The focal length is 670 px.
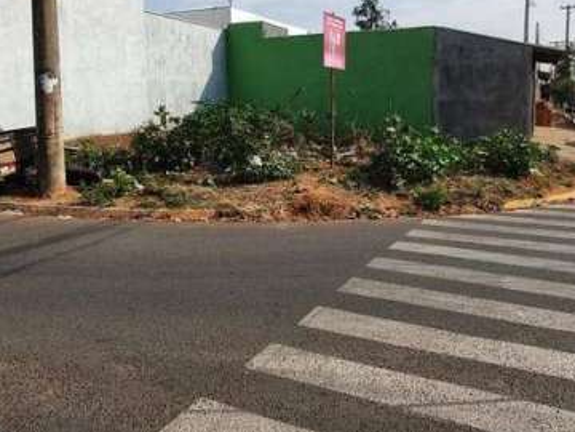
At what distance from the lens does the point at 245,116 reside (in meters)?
14.0

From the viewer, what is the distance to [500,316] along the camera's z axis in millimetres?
5291

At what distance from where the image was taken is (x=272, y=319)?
5.26 m

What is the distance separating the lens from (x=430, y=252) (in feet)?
24.4

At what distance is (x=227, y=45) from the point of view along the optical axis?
75.3 feet

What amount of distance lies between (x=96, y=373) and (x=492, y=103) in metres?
16.8

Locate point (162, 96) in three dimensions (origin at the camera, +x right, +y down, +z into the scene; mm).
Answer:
(-3843, -3661, 20417)

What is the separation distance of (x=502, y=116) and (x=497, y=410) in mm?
16582

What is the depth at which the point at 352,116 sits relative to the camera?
65.9 ft

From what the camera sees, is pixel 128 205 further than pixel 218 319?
Yes

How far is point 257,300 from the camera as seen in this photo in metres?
5.74

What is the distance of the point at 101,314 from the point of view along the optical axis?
5.44 m

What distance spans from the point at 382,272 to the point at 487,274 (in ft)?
3.30

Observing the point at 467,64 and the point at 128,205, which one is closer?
the point at 128,205

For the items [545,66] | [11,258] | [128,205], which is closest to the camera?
[11,258]

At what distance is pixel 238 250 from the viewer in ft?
25.0

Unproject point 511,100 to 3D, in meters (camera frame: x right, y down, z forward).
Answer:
(6.46, -3.34, 19.06)

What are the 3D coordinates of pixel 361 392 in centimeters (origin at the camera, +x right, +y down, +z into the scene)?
(44, 103, 403)

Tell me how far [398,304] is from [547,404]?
1830 millimetres

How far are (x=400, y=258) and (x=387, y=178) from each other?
5129mm

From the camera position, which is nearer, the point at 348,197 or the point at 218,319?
the point at 218,319

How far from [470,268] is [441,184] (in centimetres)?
534

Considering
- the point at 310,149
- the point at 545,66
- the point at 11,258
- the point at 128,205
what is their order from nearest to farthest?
1. the point at 11,258
2. the point at 128,205
3. the point at 310,149
4. the point at 545,66
